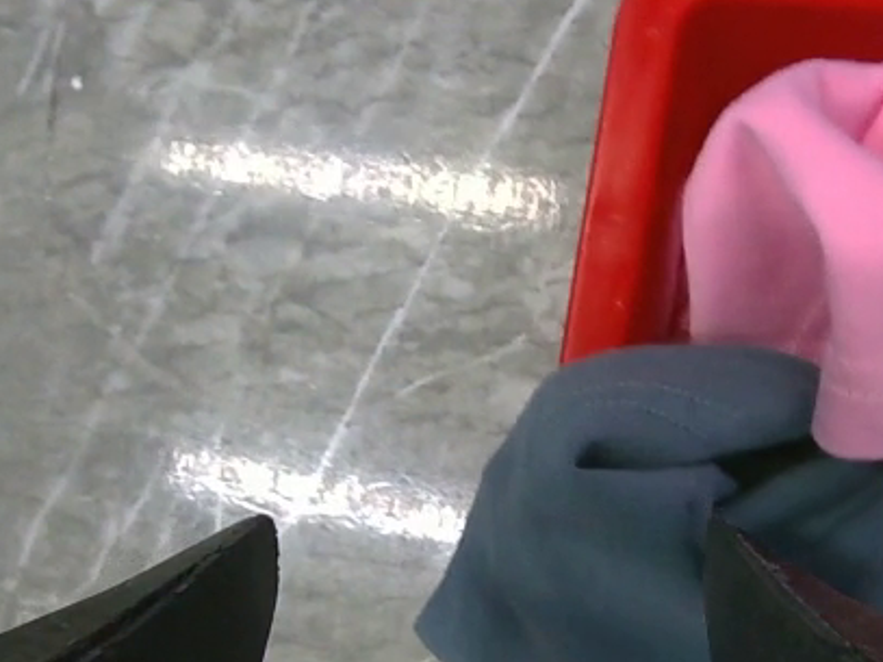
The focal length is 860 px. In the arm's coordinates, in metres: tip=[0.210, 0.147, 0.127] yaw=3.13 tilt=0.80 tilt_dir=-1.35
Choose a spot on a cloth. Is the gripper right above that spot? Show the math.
Cloth: at (565, 608)
Spot straight below the gripper: (502, 529)
Offset right in the picture ≈ 0.012 m
Offset up in the picture ≈ -0.015 m
Picture right, in the arm's axes = (cos(yaw), sin(yaw)) = (cos(3.13), sin(3.13)) = (-1.000, 0.012)
Picture up, in the arm's axes = (-sin(yaw), cos(yaw)) = (-0.012, -1.000)
Move = offset right · picture right + offset up · picture up = 0.012 · (-1.000, 0.012) + (-0.015) · (-0.012, -1.000) = (-0.012, 0.015) m
Target = tip + move = (0.210, 0.147) + (-0.012, 0.015) = (0.198, 0.162) m
Length of the move = √((-0.012)² + 0.015²) = 0.019 m
Lined up (within 0.02 m)? 0.019 < 0.02, so yes
